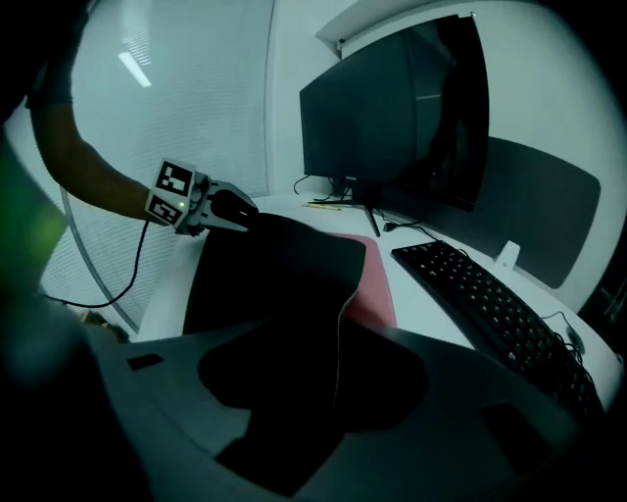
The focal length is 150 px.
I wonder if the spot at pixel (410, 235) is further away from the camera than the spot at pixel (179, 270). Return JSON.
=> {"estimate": true}
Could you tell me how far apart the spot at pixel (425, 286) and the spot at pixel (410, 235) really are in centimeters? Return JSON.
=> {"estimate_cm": 18.4}
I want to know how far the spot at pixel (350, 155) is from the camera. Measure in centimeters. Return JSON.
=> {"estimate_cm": 38.4}
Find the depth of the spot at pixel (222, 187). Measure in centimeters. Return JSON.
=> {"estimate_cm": 25.7}
